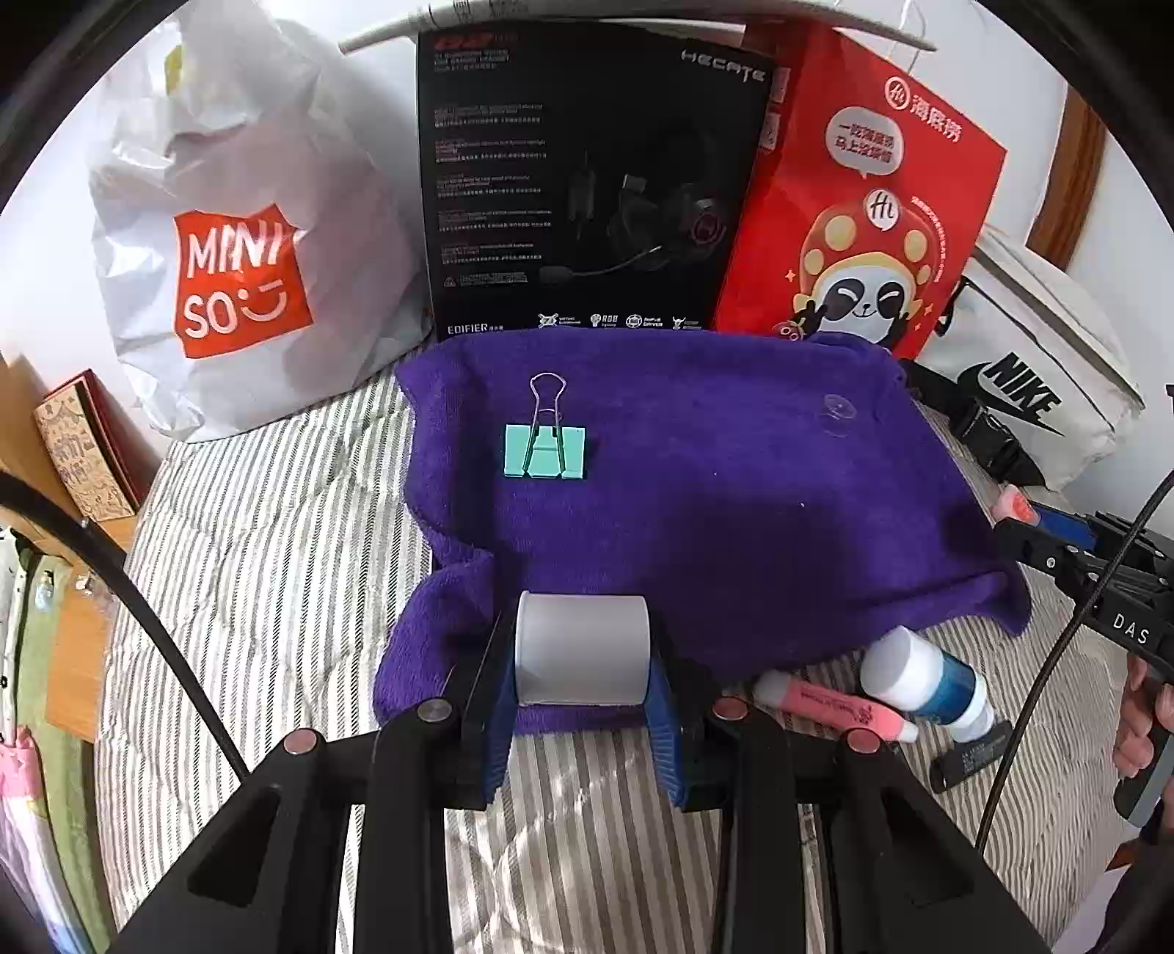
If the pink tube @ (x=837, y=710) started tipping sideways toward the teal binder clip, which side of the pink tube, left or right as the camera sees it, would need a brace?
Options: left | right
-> left
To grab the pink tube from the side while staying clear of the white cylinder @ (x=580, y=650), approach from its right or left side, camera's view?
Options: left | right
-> right
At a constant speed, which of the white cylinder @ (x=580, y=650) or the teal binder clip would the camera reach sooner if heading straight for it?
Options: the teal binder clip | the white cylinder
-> the white cylinder
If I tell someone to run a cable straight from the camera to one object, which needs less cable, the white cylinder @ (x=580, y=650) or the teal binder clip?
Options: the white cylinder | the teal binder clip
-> the white cylinder
